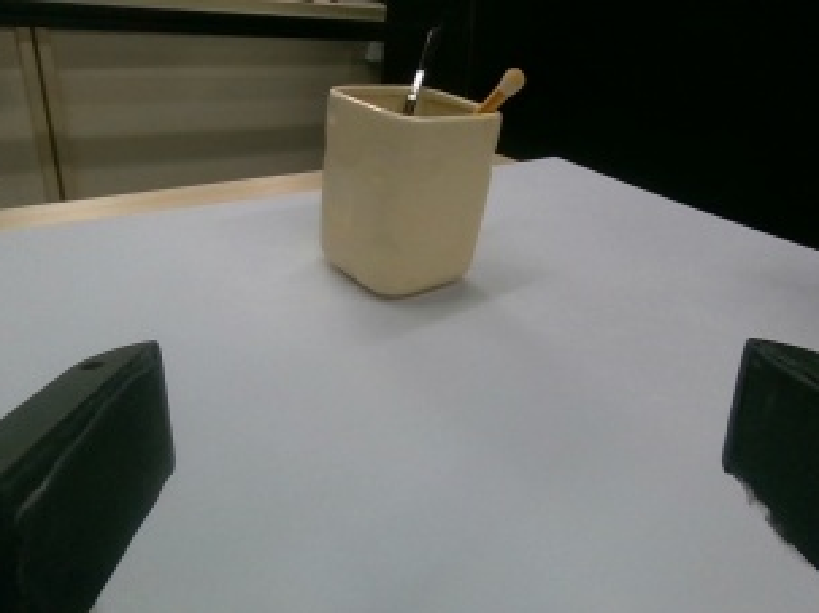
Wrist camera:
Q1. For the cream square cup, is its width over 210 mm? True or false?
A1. False.

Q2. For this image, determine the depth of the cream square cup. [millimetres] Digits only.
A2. 311

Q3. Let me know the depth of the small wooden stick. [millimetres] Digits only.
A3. 333

